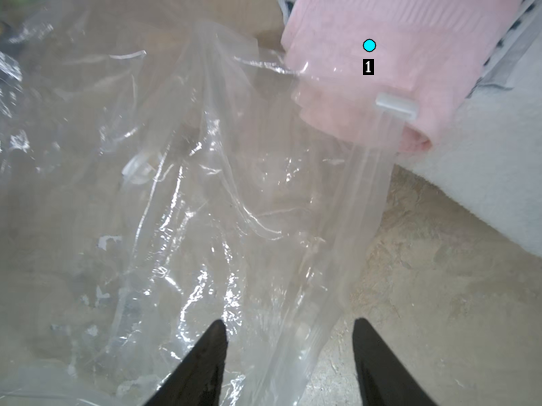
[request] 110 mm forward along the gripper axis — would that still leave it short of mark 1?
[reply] Yes.
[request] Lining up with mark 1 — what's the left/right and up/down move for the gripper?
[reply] Right 68 mm, up 113 mm.
